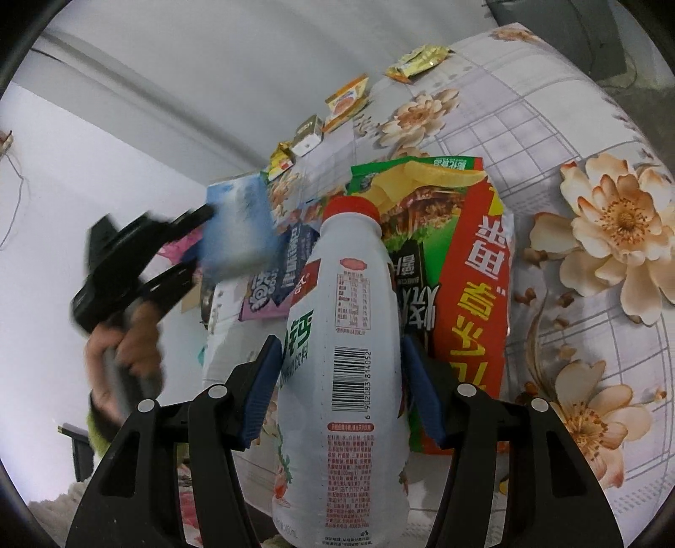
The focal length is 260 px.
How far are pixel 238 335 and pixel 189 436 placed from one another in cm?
29.0

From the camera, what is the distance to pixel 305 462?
0.08 metres

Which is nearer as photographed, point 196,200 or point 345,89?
point 345,89

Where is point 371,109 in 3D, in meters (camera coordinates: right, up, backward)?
(0.039, 0.254, -0.332)

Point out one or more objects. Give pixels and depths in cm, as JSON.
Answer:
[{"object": "red cap", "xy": [352, 206], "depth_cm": 15.9}]

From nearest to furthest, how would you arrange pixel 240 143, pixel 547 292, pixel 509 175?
pixel 547 292 → pixel 509 175 → pixel 240 143

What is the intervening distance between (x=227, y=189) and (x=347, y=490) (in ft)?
0.90

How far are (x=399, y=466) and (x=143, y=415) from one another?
10.0cm

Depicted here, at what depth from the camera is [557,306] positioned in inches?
3.90

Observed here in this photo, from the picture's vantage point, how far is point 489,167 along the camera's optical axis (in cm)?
15.8

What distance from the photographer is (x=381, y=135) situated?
0.28 m

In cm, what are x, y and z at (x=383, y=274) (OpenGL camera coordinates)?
(1.8, 0.2, -12.7)

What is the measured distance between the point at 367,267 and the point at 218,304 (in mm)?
394

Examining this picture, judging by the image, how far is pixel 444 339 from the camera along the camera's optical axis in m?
0.11

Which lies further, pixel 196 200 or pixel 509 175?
pixel 196 200

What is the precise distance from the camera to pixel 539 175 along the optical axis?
126 millimetres

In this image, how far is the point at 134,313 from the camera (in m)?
0.18

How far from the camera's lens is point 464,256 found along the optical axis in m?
0.12
